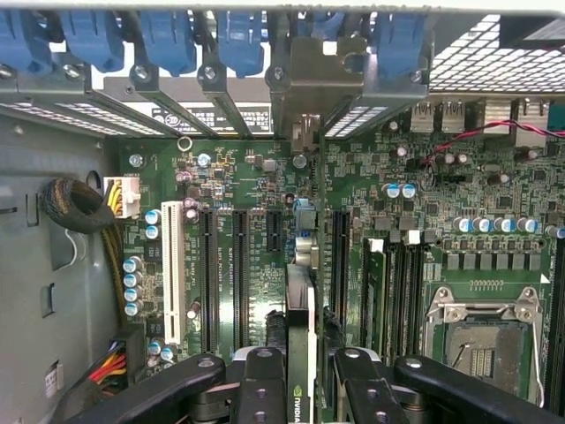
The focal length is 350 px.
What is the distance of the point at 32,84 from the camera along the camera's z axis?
102 mm

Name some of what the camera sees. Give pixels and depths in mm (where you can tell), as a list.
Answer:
- gpu (300, 309)
- CPU socket (485, 339): 222 mm
- green motherboard (441, 176): 210 mm

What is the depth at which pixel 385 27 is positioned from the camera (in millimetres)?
89

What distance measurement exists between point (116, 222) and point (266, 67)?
6.09 inches

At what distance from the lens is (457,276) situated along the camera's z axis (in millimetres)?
219

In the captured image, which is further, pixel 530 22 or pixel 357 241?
pixel 357 241

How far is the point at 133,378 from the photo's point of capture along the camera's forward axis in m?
0.204

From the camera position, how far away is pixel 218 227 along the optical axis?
21.4 cm

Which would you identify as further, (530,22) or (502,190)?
(502,190)

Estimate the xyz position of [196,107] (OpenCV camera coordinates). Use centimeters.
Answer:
(-3.3, -4.2, 13.3)

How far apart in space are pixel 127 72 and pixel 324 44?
0.192ft

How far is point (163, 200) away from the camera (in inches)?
8.38

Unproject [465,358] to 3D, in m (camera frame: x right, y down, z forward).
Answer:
(0.119, 0.092, 0.223)

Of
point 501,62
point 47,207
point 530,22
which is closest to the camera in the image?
point 530,22

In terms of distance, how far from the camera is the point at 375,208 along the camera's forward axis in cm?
21.5

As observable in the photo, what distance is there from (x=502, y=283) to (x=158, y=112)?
0.224 meters

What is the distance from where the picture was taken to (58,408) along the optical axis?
0.162m

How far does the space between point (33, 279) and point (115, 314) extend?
7.7 centimetres
